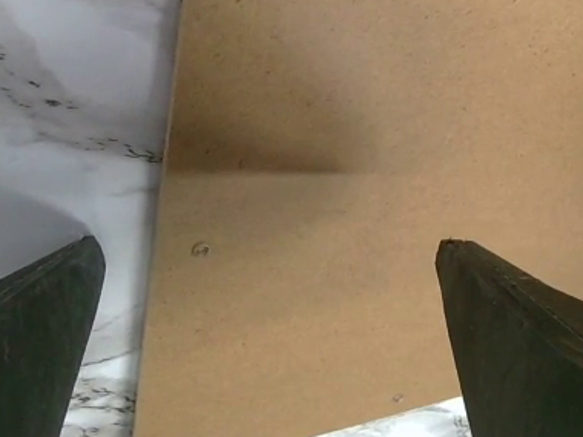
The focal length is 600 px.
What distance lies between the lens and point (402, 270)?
0.685 ft

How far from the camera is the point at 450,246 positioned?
141 millimetres

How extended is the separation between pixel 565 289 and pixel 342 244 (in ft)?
0.431

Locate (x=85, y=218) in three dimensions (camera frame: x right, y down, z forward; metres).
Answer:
(-0.050, 0.000, 0.147)

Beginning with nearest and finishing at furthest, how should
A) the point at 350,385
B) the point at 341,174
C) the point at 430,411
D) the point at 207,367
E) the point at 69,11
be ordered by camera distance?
the point at 69,11, the point at 341,174, the point at 207,367, the point at 350,385, the point at 430,411

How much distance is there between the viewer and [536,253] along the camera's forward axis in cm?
23.6

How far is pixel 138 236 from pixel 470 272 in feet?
0.273

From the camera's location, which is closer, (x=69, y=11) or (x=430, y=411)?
(x=69, y=11)

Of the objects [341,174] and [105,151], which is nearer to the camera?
[105,151]

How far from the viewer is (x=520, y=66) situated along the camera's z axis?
169mm

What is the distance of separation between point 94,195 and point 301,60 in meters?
0.059

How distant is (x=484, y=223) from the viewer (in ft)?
0.686

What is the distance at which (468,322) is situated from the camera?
0.413 feet

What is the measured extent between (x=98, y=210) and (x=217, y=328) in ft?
0.200

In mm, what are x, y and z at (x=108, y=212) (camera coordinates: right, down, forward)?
(-45, -2, 148)

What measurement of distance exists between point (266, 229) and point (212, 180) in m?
0.026

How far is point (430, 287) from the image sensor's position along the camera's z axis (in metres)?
0.222

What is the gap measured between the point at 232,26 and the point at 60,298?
0.068 meters

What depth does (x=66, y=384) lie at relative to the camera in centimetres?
12.9

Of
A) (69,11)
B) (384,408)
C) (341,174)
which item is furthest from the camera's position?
(384,408)

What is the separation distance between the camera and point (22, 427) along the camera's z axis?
0.350ft

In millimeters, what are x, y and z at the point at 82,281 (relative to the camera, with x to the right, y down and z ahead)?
(-47, 14, 137)

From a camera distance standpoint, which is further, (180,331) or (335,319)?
(335,319)
